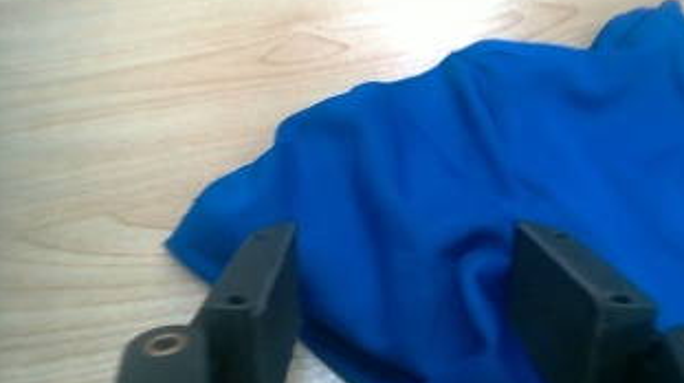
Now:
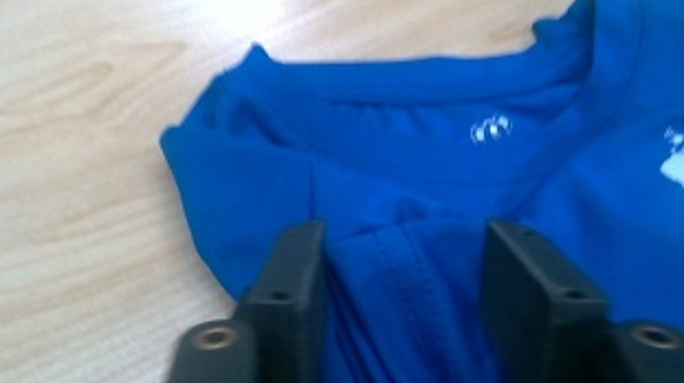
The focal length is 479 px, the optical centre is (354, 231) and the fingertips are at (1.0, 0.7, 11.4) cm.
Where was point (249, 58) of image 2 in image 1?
[664, 8]
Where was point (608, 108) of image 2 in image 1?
out of view
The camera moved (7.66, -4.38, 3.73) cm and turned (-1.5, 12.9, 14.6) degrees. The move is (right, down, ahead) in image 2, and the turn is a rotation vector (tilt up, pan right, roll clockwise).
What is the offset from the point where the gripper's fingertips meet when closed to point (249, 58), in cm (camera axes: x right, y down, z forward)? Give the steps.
Match in image 1: (664, 8)
Lens distortion: small
With the camera's turn undone = (664, 8) rotated by (1.5, -12.9, -14.6) degrees = (473, -38)
Shift in x = 473 − 249 = 224 px
Pixels from centre = 473 − 354 = 119 px
Depth = (focal length × move right − pixels from centre × move ahead) / shift = (479 × 7.66 − 119 × 3.73) / 224 = (3669.14 − 443.87) / 224 = 3225.27 / 224 = 14.4 cm
Right of the camera = (x − centre x) × depth / focal length = (249 − 354) × 14.4 / 479 = -3.2 cm
Down from the camera = (y − centre y) × depth / focal length = (58 − 231) × 14.4 / 479 = -5.2 cm
Offset = (right, down, depth) − fingertips = (-3.2, -5.2, 14.4) − (1.0, 0.7, 11.4) = (-4.2, -5.9, 3.0) cm
Between the fingers? no
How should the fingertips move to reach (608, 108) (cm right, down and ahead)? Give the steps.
Match in image 1: out of view, so can't triangulate
Depth by eye ≈ 15.7 cm
Right of the camera = (x − centre x) × depth / focal length = (608 − 354) × 15.7 / 479 = 8.3 cm
Down from the camera = (y − centre y) × depth / focal length = (108 − 231) × 15.7 / 479 = -4.0 cm
Offset = (right, down, depth) − fingertips = (8.3, -4.0, 15.7) − (1.0, 0.7, 11.4) = (7.3, -4.7, 4.3) cm
Between the fingers? no
